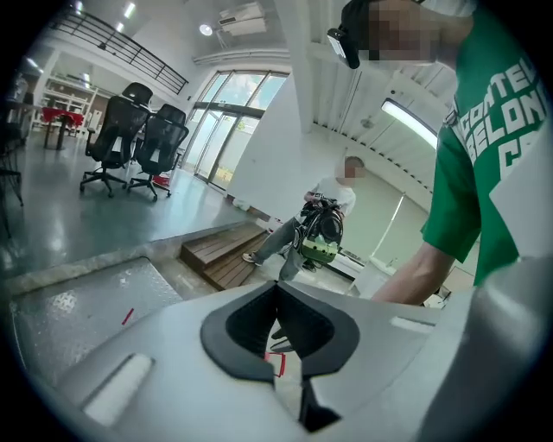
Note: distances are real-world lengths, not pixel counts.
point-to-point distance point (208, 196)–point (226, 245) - 166 cm.
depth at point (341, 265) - 278 cm.
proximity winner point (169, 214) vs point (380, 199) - Point (169, 214).
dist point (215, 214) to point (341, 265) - 286 cm.
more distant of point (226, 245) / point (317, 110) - Point (317, 110).
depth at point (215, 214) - 199 cm.
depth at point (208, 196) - 267 cm.
